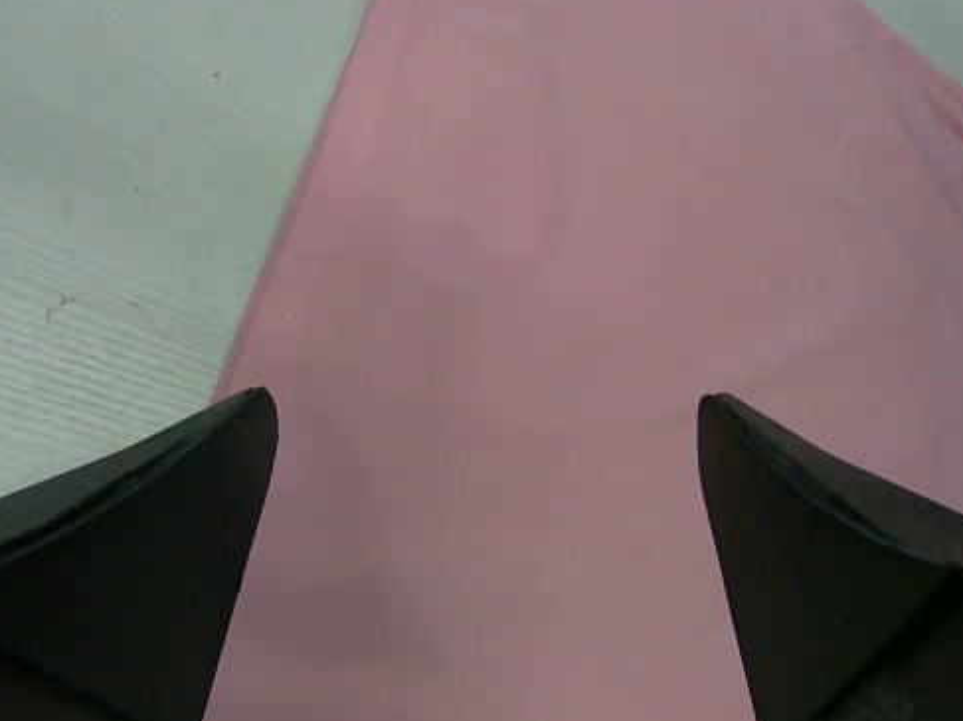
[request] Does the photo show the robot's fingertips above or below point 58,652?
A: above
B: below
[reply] A
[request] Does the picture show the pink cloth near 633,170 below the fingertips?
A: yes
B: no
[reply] B
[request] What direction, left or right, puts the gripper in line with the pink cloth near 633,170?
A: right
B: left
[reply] A
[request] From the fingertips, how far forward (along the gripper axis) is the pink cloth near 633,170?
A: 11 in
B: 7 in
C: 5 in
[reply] B
